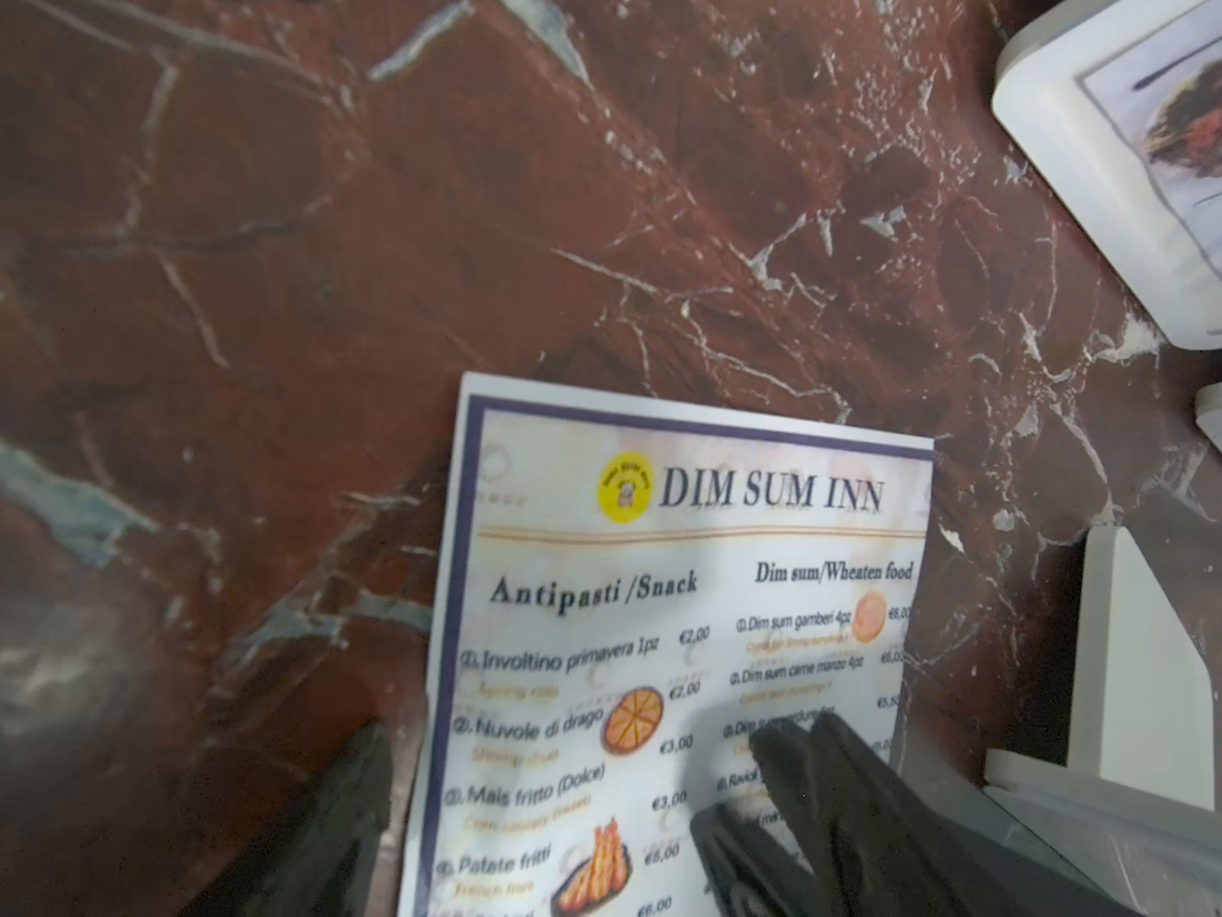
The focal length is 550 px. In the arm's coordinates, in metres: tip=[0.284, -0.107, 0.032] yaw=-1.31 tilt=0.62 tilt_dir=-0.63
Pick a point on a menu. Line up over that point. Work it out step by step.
Menu: at (665, 583)
Spot straight below the gripper: (558, 687)
Gap right in the image ≈ 0.025 m
Gap up in the image ≈ 0.016 m
Image right, in the arm's axes = (cos(yaw), sin(yaw)) = (cos(-1.31), sin(-1.31)) = (0.258, -0.966)
Image up, in the arm's axes = (-sin(yaw), cos(yaw)) = (0.966, 0.258)
Move = gap right × image right + gap up × image up = 0.025 × (0.258, -0.966) + 0.016 × (0.966, 0.258) = (0.022, -0.020) m
Goal = tip + move = (0.284, -0.107) + (0.022, -0.020) = (0.306, -0.127) m
Distance to move = √(0.022² + (-0.020)²) = 0.030 m
Lined up to begin with (within 0.02 m)? 0.030 ≥ 0.02, so no
